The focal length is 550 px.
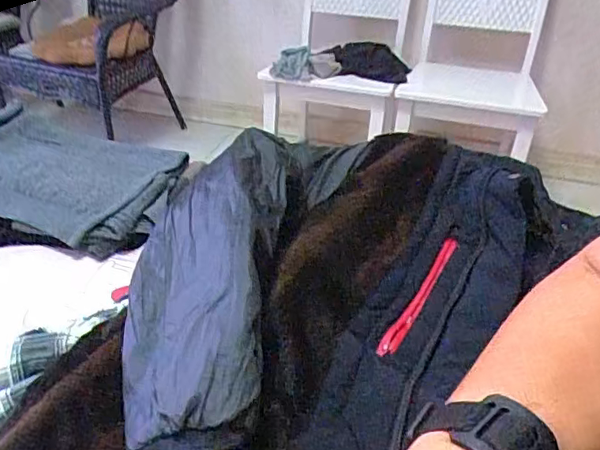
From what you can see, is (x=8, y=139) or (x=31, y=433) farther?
(x=8, y=139)

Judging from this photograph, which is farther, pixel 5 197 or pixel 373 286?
pixel 5 197

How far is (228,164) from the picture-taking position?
563 mm

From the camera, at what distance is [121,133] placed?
2.385m

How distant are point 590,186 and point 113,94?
222.4 cm

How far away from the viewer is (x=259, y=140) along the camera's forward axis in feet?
2.003

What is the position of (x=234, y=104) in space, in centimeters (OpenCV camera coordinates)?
(-31.9, -58.9, 267.1)

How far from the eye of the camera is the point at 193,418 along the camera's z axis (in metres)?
0.368

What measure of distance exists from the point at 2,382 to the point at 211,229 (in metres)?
0.249

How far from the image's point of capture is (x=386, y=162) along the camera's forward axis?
660 millimetres

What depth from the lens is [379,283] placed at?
52.4 cm

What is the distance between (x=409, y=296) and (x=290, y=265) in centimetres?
11.5

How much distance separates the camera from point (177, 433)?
1.215ft

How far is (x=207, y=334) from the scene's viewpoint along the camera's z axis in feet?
1.359

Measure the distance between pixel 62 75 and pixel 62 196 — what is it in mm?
1484

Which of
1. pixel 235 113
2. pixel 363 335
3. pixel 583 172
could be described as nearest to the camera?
pixel 363 335

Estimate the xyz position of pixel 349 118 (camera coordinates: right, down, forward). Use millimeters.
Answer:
(236, -510, 2639)

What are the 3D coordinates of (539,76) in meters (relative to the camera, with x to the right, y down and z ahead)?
(0.764, -0.475, 1.774)

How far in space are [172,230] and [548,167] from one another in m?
1.887

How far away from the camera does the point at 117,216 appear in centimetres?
88.6

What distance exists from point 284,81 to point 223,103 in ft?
2.528

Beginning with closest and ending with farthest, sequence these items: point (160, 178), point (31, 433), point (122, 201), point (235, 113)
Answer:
point (31, 433) → point (122, 201) → point (160, 178) → point (235, 113)
